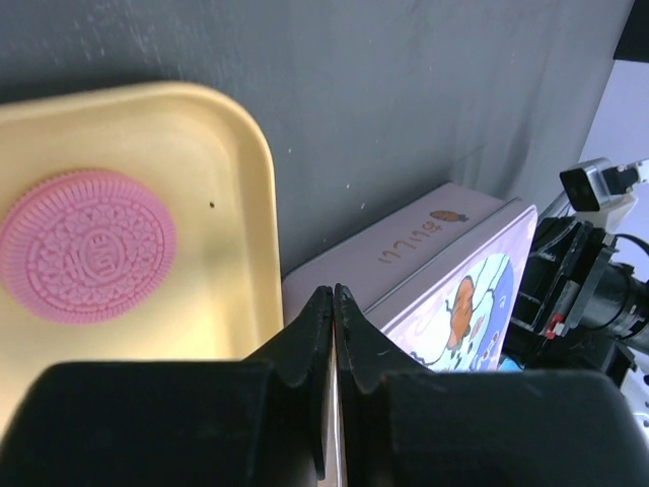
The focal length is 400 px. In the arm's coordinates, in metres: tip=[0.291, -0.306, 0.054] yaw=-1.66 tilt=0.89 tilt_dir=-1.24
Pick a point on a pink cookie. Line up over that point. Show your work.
Pink cookie: pixel (88, 238)
Where the gripper would land: (286, 268)
Error right in the picture ≈ -0.064 m
Error up in the picture ≈ 0.041 m
Picture right, in the arm's axes = (cos(yaw), sin(yaw)) = (cos(-1.66), sin(-1.66)) = (-0.089, -0.996)
Picture up, in the arm's axes = (-sin(yaw), cos(yaw)) = (0.996, -0.089)
Move = error right × picture right + error up × picture up = -0.064 × (-0.089, -0.996) + 0.041 × (0.996, -0.089) = (0.047, 0.060) m
Target = tip + move = (0.291, -0.306) + (0.047, 0.060) = (0.338, -0.246) m
Distance to move = √(0.047² + 0.060²) = 0.076 m
Lined up before the move (within 0.02 m)? 0.076 ≥ 0.02, so no
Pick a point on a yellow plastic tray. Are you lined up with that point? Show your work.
Yellow plastic tray: pixel (178, 137)
Where the gripper would land: (286, 268)
Error right in the picture ≈ -0.032 m
Error up in the picture ≈ 0.060 m
Picture right, in the arm's axes = (cos(yaw), sin(yaw)) = (cos(-1.66), sin(-1.66)) = (-0.089, -0.996)
Picture up, in the arm's axes = (-sin(yaw), cos(yaw)) = (0.996, -0.089)
Move = error right × picture right + error up × picture up = -0.032 × (-0.089, -0.996) + 0.060 × (0.996, -0.089) = (0.063, 0.027) m
Target = tip + move = (0.291, -0.306) + (0.063, 0.027) = (0.354, -0.279) m
Distance to move = √(0.063² + 0.027²) = 0.069 m
Lined up (within 0.02 m)? 0.069 ≥ 0.02, so no
